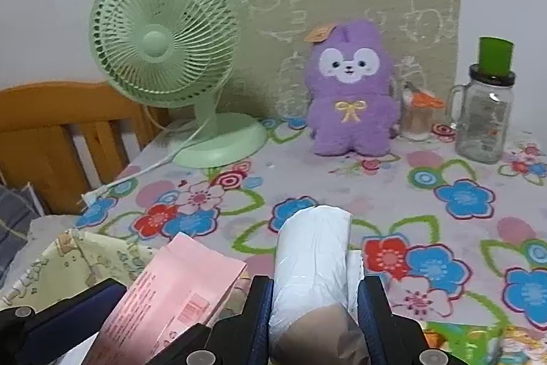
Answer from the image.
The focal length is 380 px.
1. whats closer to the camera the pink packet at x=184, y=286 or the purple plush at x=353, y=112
the pink packet
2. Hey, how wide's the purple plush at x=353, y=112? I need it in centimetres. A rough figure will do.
12 centimetres
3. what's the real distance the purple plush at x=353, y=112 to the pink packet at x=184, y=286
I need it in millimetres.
443 millimetres
